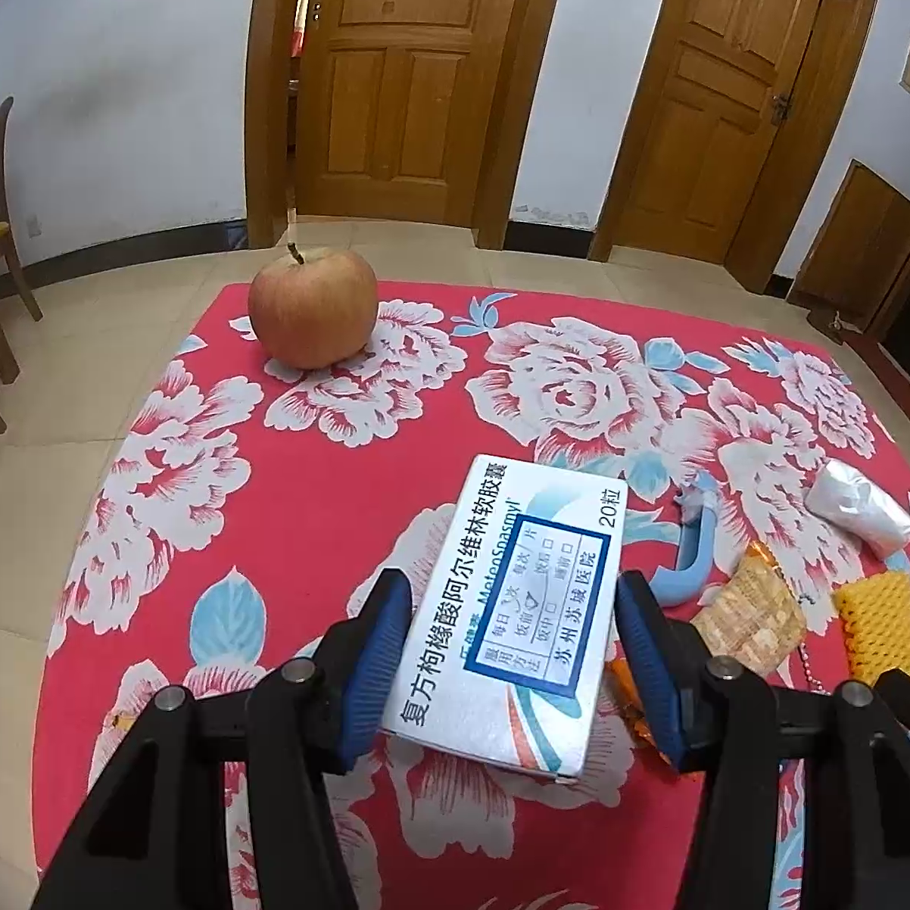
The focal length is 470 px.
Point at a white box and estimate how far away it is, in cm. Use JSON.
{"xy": [500, 671], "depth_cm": 10.0}
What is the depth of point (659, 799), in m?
0.123
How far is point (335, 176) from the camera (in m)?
1.543
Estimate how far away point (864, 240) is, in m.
1.733
